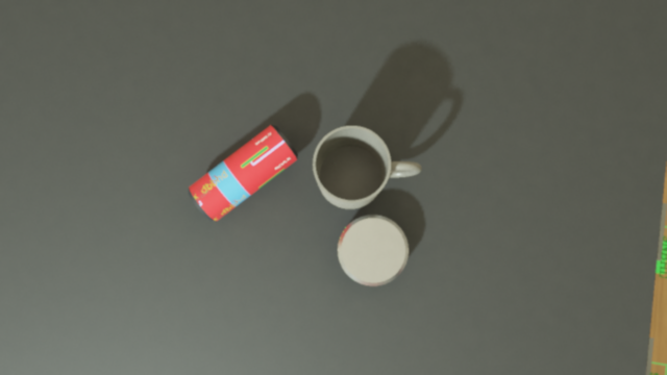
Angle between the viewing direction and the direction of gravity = 6°
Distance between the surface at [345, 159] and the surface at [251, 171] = 12 cm
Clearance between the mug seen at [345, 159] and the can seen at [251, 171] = 3 cm
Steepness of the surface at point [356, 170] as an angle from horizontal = 0°
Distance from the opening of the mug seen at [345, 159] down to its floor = 10 cm
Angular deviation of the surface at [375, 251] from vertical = 90°
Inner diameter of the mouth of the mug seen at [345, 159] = 8 cm
